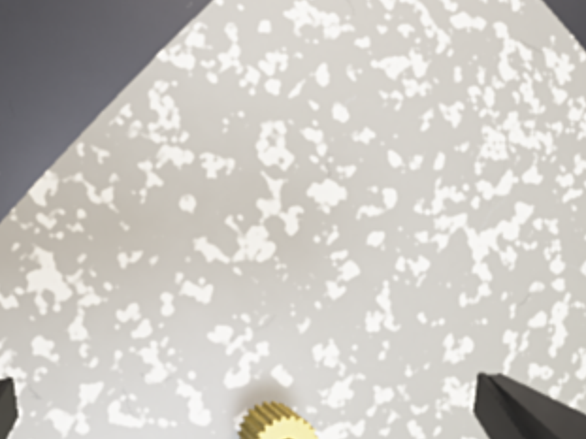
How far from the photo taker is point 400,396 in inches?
9.01

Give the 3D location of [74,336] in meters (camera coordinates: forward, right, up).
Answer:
(0.199, -0.064, -0.034)

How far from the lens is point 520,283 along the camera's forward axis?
244 mm

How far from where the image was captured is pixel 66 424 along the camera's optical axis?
197mm

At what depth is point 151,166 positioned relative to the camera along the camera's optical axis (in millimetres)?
208

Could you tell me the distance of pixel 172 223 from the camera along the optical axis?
209 mm

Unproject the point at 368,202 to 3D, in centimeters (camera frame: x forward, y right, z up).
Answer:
(22.8, 2.4, 0.5)

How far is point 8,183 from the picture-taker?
0.197m

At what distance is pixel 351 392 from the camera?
22.4 centimetres

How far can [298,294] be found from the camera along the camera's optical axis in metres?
0.220
